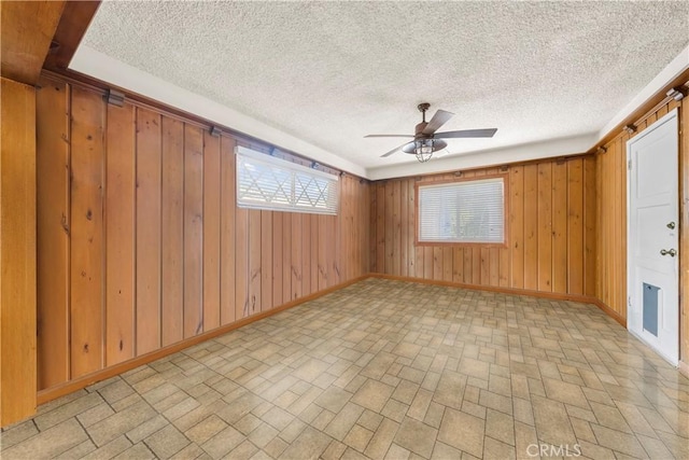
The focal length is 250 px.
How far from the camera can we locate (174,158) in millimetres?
2381

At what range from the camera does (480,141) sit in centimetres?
371

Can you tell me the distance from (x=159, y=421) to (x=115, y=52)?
2572 mm

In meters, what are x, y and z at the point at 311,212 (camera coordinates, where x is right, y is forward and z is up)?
(-0.54, 4.04, 0.28)

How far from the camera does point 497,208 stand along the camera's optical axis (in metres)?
4.43

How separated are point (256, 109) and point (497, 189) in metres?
4.16

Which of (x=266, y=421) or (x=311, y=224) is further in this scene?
(x=311, y=224)

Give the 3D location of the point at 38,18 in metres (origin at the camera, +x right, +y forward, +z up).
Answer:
(-1.30, 1.04, 0.90)

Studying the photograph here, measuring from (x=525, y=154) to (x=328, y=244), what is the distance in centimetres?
358

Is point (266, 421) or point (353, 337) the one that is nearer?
point (266, 421)

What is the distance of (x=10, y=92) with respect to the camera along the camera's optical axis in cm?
149

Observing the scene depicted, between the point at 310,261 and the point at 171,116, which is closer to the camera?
the point at 171,116

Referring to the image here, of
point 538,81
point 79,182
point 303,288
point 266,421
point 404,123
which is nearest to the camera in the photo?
point 266,421

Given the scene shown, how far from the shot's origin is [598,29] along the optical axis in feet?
5.24

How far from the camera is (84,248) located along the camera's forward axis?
185cm

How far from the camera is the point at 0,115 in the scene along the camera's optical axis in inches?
57.4

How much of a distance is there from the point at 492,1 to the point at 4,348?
3504 mm

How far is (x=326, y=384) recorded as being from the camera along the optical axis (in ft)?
6.09

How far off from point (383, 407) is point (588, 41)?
2848 mm

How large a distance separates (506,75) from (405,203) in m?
3.34

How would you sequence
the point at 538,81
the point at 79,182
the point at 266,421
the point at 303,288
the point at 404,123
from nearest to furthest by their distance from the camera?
the point at 266,421 → the point at 79,182 → the point at 538,81 → the point at 404,123 → the point at 303,288

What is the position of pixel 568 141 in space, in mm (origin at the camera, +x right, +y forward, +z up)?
(3370, 3686, 1325)

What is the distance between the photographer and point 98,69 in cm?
183
